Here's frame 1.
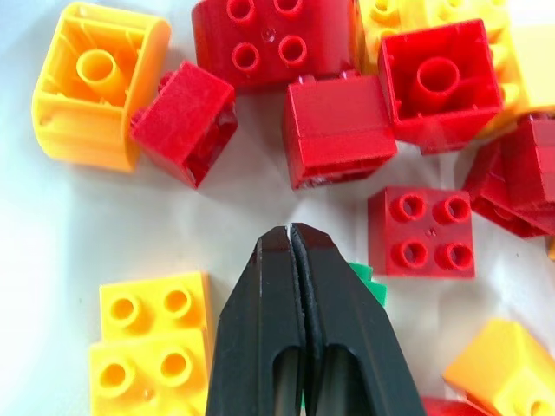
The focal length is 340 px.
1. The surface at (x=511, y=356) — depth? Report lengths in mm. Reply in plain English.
The depth of the surface at (x=511, y=356) is 102 mm.
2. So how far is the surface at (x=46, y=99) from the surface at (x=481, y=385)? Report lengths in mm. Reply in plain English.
Straight-line distance, the surface at (x=46, y=99) to the surface at (x=481, y=385): 154 mm.
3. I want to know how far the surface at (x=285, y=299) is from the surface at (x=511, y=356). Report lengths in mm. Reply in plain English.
Between the surface at (x=285, y=299) and the surface at (x=511, y=356), the distance is 84 mm.
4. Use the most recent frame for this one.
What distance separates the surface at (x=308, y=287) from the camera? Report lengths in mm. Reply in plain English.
The distance between the camera and the surface at (x=308, y=287) comes out to 70 mm.
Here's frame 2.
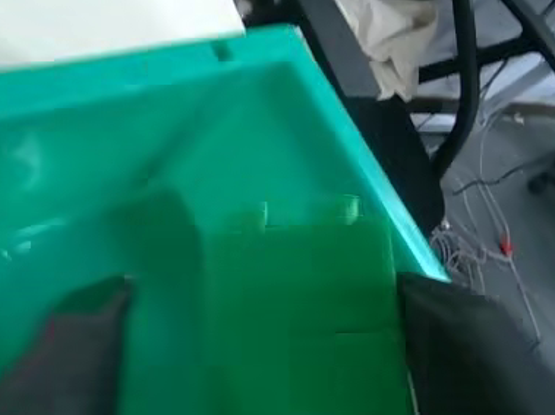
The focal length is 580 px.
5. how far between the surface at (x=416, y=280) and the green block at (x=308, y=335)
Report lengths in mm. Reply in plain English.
Measured point to point, the surface at (x=416, y=280) and the green block at (x=308, y=335) are 20 mm apart.
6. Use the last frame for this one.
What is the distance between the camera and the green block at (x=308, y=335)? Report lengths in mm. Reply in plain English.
The green block at (x=308, y=335) is at a depth of 96 mm.
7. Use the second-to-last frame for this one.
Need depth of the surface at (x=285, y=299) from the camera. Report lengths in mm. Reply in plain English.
The depth of the surface at (x=285, y=299) is 65 mm.
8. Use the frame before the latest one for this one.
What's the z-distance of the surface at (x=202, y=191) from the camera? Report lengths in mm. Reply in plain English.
The distance between the camera and the surface at (x=202, y=191) comes out to 121 mm.
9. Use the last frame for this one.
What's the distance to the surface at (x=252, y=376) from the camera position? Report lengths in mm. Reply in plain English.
The distance between the camera and the surface at (x=252, y=376) comes out to 96 mm.
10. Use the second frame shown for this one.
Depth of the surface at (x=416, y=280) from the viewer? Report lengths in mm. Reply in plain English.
The surface at (x=416, y=280) appears at a camera distance of 98 mm.
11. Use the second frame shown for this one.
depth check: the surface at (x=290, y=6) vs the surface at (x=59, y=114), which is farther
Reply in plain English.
Between the surface at (x=290, y=6) and the surface at (x=59, y=114), the more distant from the lens is the surface at (x=290, y=6).
